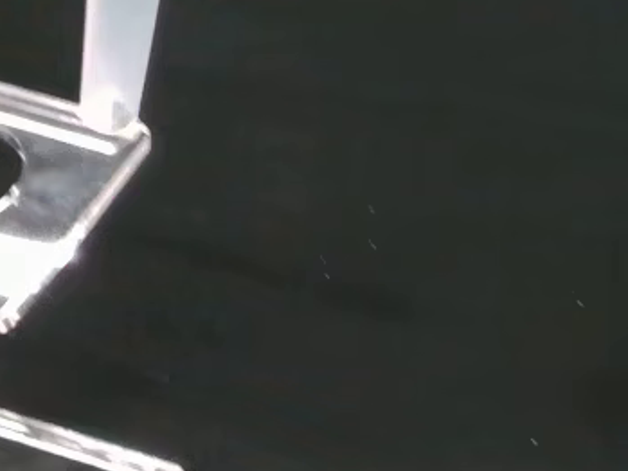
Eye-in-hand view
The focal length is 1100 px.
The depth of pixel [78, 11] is 651 mm.
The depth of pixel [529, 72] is 632 mm.
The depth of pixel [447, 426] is 450 mm.
